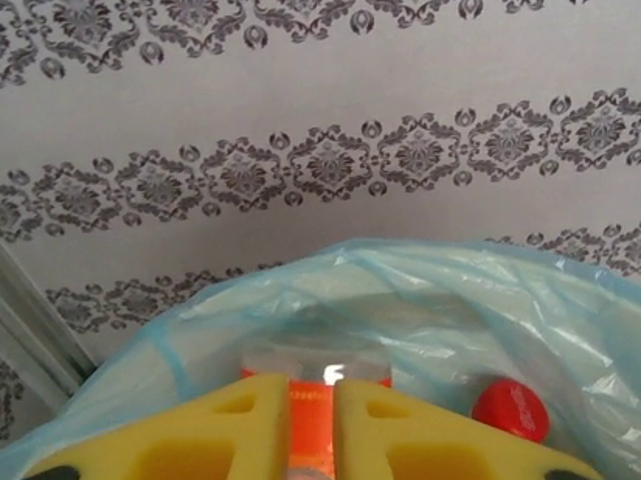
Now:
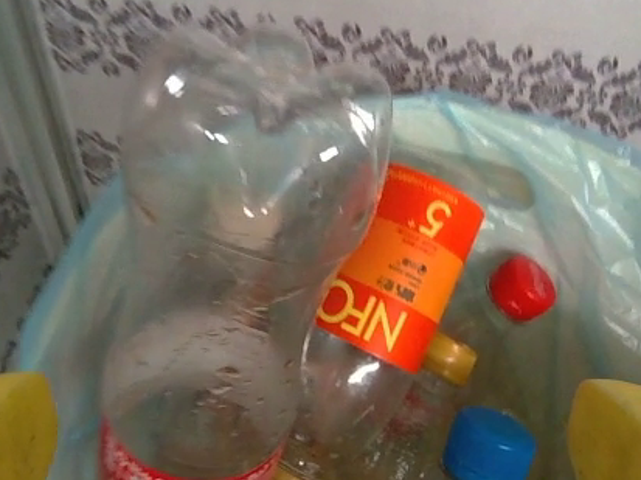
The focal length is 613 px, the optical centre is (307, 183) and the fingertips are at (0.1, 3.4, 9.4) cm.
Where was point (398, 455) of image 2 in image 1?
out of view
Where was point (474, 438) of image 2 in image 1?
out of view
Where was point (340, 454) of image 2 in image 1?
out of view
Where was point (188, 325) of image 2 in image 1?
out of view
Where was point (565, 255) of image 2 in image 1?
[540, 374]
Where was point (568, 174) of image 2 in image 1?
[513, 297]
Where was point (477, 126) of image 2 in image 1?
[398, 267]
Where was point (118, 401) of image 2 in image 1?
out of view
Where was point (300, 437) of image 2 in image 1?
out of view
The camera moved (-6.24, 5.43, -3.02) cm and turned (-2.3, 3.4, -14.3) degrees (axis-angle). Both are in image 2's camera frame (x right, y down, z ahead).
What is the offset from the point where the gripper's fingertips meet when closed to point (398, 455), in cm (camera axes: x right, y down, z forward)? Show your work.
In image 1: out of view, so can't triangulate
Depth by eye: about 25.3 cm
Right of the camera = (x - centre x) * depth / focal length = (398 - 307) * 25.3 / 613 = 3.8 cm
Down from the camera = (y - centre y) * depth / focal length = (455 - 183) * 25.3 / 613 = 11.2 cm
From the fingertips = (right, down, depth) - fingertips = (3.8, 11.2, 25.3) - (0.1, 3.4, 9.4) = (3.7, 7.8, 15.9) cm
Between the fingers? no
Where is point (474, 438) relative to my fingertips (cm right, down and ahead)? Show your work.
In image 1: out of view, so can't triangulate
Depth by eye: about 22.5 cm
Right of the camera = (x - centre x) * depth / focal length = (474 - 307) * 22.5 / 613 = 6.1 cm
Down from the camera = (y - centre y) * depth / focal length = (438 - 183) * 22.5 / 613 = 9.4 cm
From the fingertips = (right, down, depth) - fingertips = (6.1, 9.4, 22.5) - (0.1, 3.4, 9.4) = (6.0, 6.0, 13.1) cm
Between the fingers? no
